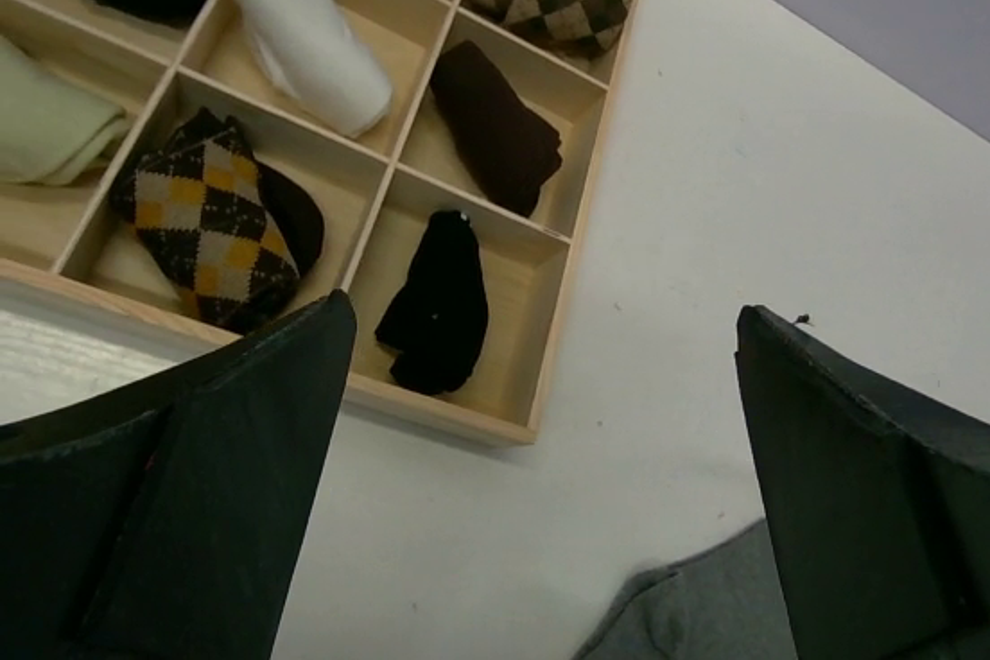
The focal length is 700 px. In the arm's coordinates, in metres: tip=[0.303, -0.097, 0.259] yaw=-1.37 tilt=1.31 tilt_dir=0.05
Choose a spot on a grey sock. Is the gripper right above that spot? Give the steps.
Grey sock: pixel (714, 605)
Where the gripper would land: (312, 431)
Gap right in the picture ≈ 0.248 m
Gap up in the picture ≈ -0.086 m
Picture right, in the arm's axes = (cos(yaw), sin(yaw)) = (cos(-1.37), sin(-1.37)) = (0.199, -0.980)
Picture up, in the arm's axes = (-sin(yaw), cos(yaw)) = (0.980, 0.199)
Move = gap right × picture right + gap up × picture up = 0.248 × (0.199, -0.980) + (-0.086) × (0.980, 0.199) = (-0.035, -0.260) m
Goal = tip + move = (0.303, -0.097) + (-0.035, -0.260) = (0.268, -0.357) m
Distance to move = √((-0.035)² + (-0.260)²) = 0.262 m
Lined up (within 0.02 m)? 0.262 ≥ 0.02, so no
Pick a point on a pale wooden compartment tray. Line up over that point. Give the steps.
Pale wooden compartment tray: pixel (381, 183)
Where the gripper would land: (312, 431)
Gap right in the picture ≈ 0.007 m
Gap up in the picture ≈ 0.120 m
Picture right, in the arm's axes = (cos(yaw), sin(yaw)) = (cos(-1.37), sin(-1.37)) = (0.199, -0.980)
Picture up, in the arm's axes = (-sin(yaw), cos(yaw)) = (0.980, 0.199)
Move = gap right × picture right + gap up × picture up = 0.007 × (0.199, -0.980) + 0.120 × (0.980, 0.199) = (0.119, 0.017) m
Goal = tip + move = (0.303, -0.097) + (0.119, 0.017) = (0.422, -0.080) m
Distance to move = √(0.119² + 0.017²) = 0.120 m
Lined up already (within 0.02 m)? 0.120 ≥ 0.02, so no
